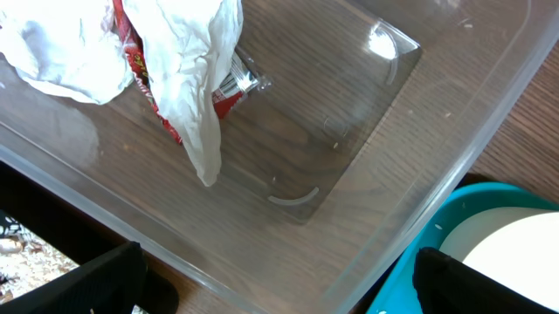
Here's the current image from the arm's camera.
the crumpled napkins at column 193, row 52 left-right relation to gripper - left
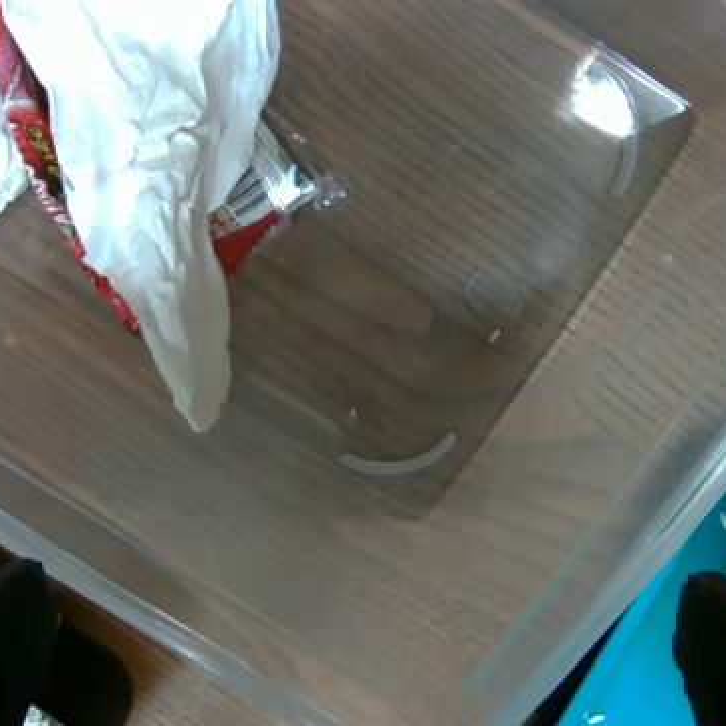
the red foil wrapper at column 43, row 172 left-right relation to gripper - left
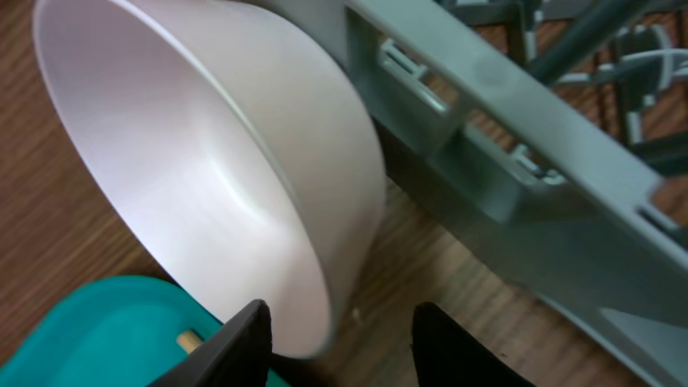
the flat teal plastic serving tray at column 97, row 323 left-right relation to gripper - left
